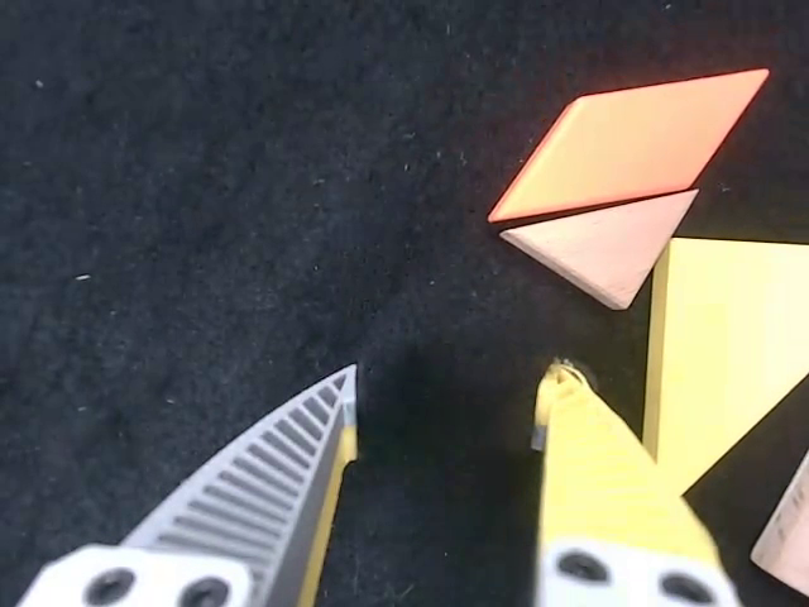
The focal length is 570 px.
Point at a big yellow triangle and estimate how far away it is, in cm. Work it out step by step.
Location: (728, 331)
Edge pixels: (723, 454), (734, 242)
Size in the image = sqrt((734 - 723)^2 + (454 - 242)^2) = 212 px
Real size: about 5.1 cm
Distance = focal length * real size / size in the image = 570 * 5.1 / 212 = 13.7 cm
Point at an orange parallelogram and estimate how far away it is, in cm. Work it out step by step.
Location: (627, 144)
Edge pixels: (619, 91), (637, 197)
Size in the image = sqrt((637 - 619)^2 + (197 - 91)^2) = 108 px
Real size: about 2.5 cm
Distance = focal length * real size / size in the image = 570 * 2.5 / 108 = 13.2 cm
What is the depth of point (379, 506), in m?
0.142
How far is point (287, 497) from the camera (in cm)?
9.1
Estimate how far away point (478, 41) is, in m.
0.140
